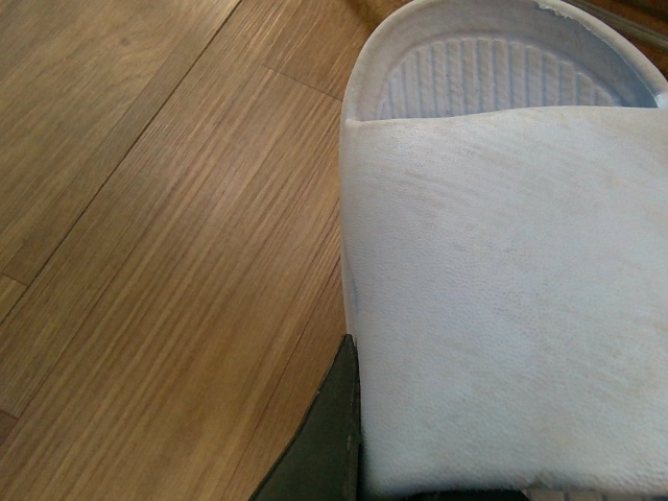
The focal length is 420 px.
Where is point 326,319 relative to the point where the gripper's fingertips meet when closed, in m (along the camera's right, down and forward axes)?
(-0.012, 0.012, 0.123)

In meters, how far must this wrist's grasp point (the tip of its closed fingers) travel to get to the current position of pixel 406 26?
0.08

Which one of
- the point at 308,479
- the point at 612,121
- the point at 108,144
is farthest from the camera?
the point at 108,144

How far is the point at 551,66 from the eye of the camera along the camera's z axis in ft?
0.35

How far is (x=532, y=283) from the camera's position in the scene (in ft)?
0.22

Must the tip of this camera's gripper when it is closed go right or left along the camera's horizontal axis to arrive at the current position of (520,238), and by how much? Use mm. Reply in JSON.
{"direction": "right", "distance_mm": 24}

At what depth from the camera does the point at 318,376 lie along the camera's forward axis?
0.21 meters

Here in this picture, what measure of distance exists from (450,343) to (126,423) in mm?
188

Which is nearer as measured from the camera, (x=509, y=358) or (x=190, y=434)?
(x=509, y=358)

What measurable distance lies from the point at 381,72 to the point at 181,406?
6.98 inches

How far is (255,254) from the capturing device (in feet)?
0.76

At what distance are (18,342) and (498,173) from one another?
9.20 inches

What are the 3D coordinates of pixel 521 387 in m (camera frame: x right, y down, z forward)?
(0.028, 0.020, 0.063)

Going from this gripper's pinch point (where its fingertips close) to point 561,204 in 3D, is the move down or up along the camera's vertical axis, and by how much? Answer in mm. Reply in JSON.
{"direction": "up", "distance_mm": 31}

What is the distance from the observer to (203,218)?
0.23 meters

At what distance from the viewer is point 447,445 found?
61 mm

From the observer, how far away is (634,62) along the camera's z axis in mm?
101

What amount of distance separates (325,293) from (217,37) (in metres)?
0.19

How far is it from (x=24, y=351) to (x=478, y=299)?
22.6 centimetres

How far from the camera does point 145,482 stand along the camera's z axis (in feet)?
0.62

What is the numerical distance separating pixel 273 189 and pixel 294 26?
0.420ft

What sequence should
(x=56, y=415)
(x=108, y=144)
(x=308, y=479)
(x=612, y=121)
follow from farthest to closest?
(x=108, y=144)
(x=56, y=415)
(x=612, y=121)
(x=308, y=479)

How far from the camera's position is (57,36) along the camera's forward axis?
0.863ft

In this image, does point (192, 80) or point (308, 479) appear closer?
point (308, 479)

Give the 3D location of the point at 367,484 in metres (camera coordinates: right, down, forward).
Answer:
(0.005, 0.035, 0.063)

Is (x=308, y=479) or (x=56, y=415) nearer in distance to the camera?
(x=308, y=479)

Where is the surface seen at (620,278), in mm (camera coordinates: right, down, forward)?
(46, 4, 67)
